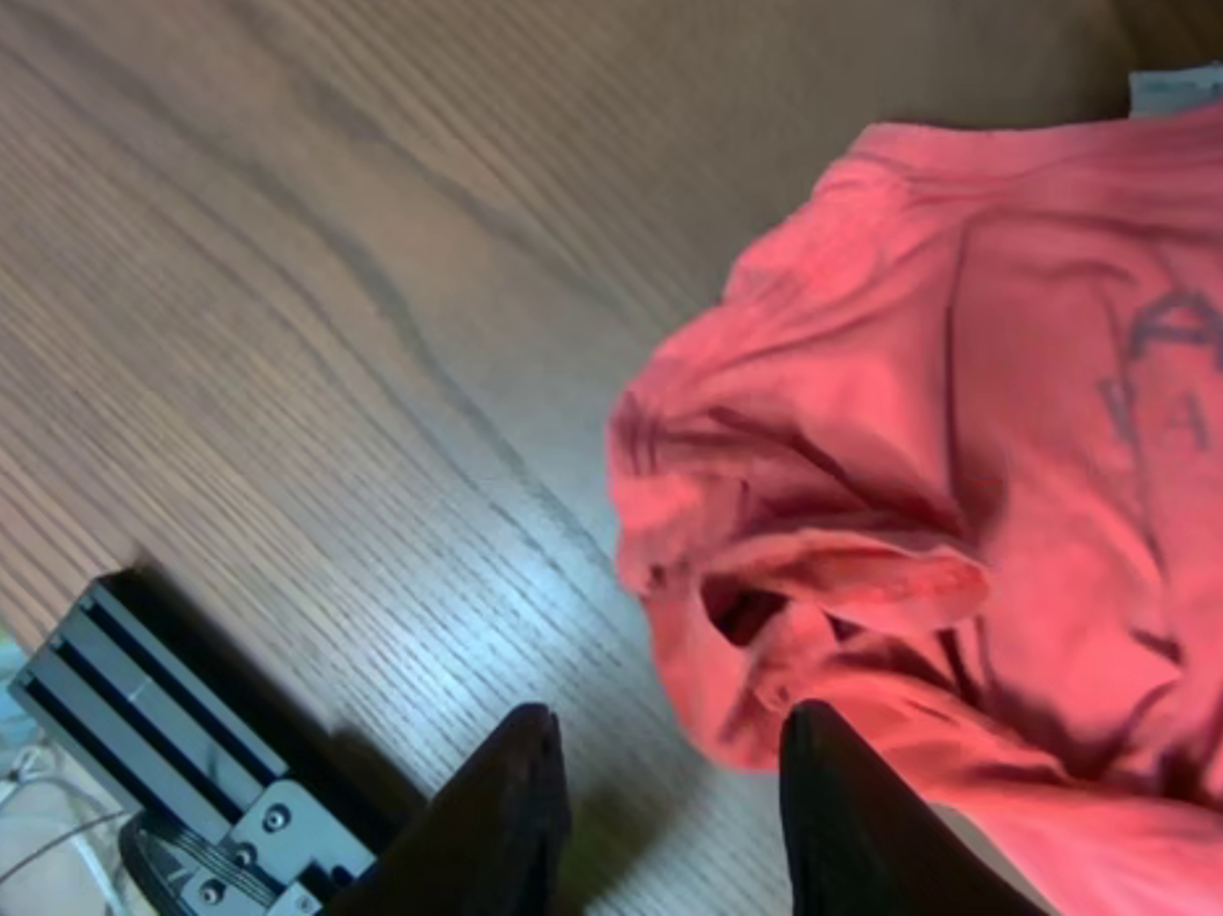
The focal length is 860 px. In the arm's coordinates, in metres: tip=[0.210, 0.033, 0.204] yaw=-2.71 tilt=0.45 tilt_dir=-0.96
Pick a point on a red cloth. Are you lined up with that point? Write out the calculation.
Red cloth: at (1061, 444)
Going straight down, the gripper lands at: (721, 530)
Gap right in the image ≈ 0.123 m
Gap up in the image ≈ 0.031 m
Image right, in the arm's axes = (cos(yaw), sin(yaw)) = (cos(-2.71), sin(-2.71)) = (-0.908, -0.418)
Image up, in the arm's axes = (-sin(yaw), cos(yaw)) = (0.418, -0.908)
Move = gap right × image right + gap up × image up = 0.123 × (-0.908, -0.418) + 0.031 × (0.418, -0.908) = (-0.099, -0.080) m
Goal = tip + move = (0.210, 0.033) + (-0.099, -0.080) = (0.111, -0.047) m
Distance to move = √((-0.099)² + (-0.080)²) = 0.127 m
Lined up (within 0.02 m)? 0.127 ≥ 0.02, so no
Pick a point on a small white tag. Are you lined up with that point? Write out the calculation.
Small white tag: at (1177, 90)
Going straight down, the gripper lands at: (721, 530)
Gap right in the image ≈ 0.154 m
Gap up in the image ≈ 0.152 m
Image right, in the arm's axes = (cos(yaw), sin(yaw)) = (cos(-2.71), sin(-2.71)) = (-0.908, -0.418)
Image up, in the arm's axes = (-sin(yaw), cos(yaw)) = (0.418, -0.908)
Move = gap right × image right + gap up × image up = 0.154 × (-0.908, -0.418) + 0.152 × (0.418, -0.908) = (-0.076, -0.202) m
Goal = tip + move = (0.210, 0.033) + (-0.076, -0.202) = (0.134, -0.169) m
Distance to move = √((-0.076)² + (-0.202)²) = 0.216 m
Lined up (within 0.02 m)? 0.216 ≥ 0.02, so no
